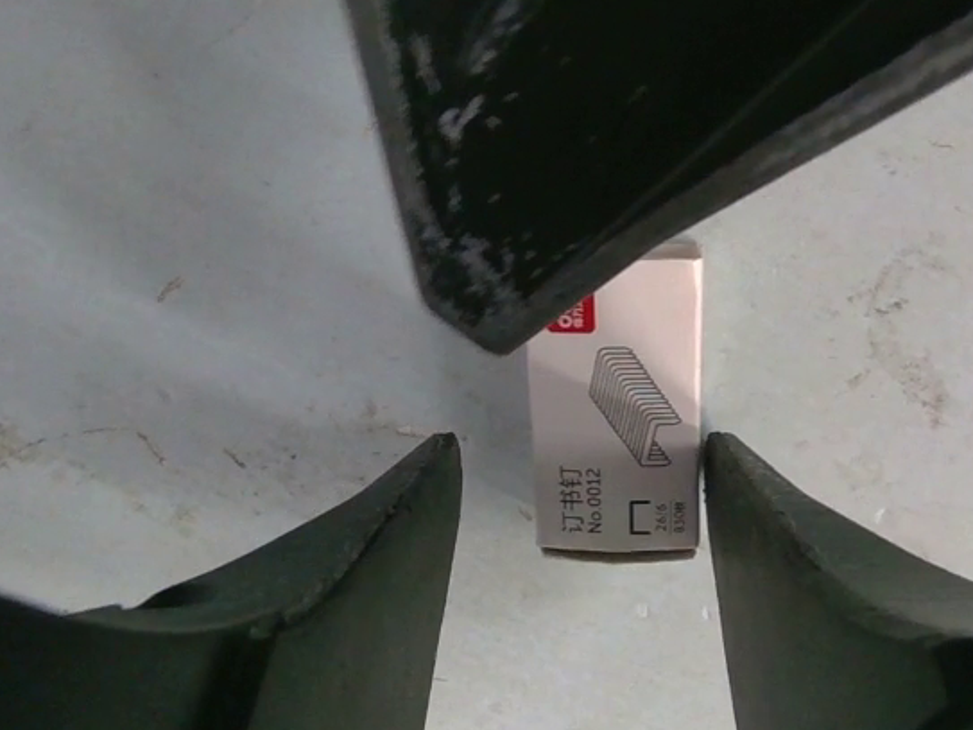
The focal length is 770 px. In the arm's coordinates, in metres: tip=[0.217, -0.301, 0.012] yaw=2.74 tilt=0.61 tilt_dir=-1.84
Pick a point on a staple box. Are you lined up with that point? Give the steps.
Staple box: pixel (619, 411)
Going straight down, the gripper lands at: (580, 446)
Error right in the image ≈ 0.008 m
Error up in the image ≈ 0.012 m
Image right, in the arm's axes = (cos(yaw), sin(yaw)) = (cos(2.74), sin(2.74)) = (-0.920, 0.391)
Image up, in the arm's axes = (-sin(yaw), cos(yaw)) = (-0.391, -0.920)
Move = error right × image right + error up × image up = 0.008 × (-0.920, 0.391) + 0.012 × (-0.391, -0.920) = (-0.012, -0.008) m
Goal = tip + move = (0.217, -0.301) + (-0.012, -0.008) = (0.205, -0.309) m
Distance to move = √((-0.012)² + (-0.008)²) = 0.014 m
Lined up (within 0.02 m)? 0.014 < 0.02, so yes
